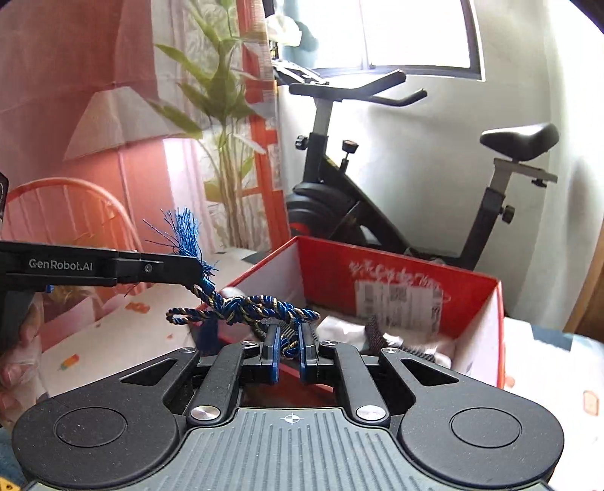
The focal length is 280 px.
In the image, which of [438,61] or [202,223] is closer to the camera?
[202,223]

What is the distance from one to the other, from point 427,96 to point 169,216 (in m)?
0.97

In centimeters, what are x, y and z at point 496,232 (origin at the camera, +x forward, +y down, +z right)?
(88.0, -12.5, 81.2)

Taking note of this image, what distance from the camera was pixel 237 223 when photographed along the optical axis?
0.77 metres

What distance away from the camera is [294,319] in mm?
135

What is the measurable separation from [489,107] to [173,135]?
1.02 meters

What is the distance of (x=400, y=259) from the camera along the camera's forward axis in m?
0.35

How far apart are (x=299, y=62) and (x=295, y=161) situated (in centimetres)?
57.7

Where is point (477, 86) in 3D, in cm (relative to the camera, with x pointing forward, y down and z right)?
(68.6, -63.5, 67.6)

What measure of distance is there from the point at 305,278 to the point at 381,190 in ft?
2.66

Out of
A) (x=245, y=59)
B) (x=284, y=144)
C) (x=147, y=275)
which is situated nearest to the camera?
(x=147, y=275)

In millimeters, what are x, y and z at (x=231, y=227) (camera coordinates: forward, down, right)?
(756, -101, -154)

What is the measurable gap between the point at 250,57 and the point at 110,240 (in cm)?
60.9

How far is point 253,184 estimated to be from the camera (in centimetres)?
78.4

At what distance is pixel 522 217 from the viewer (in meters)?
0.79

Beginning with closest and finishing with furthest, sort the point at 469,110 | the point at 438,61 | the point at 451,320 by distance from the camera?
the point at 451,320, the point at 469,110, the point at 438,61

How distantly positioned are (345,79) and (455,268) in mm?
1087

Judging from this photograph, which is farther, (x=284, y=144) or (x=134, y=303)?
(x=284, y=144)

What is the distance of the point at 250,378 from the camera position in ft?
0.30

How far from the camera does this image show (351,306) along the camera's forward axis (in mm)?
429

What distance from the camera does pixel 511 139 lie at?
491 mm

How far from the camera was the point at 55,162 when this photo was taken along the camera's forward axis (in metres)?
0.34

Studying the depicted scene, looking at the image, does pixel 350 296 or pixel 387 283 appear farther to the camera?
pixel 350 296
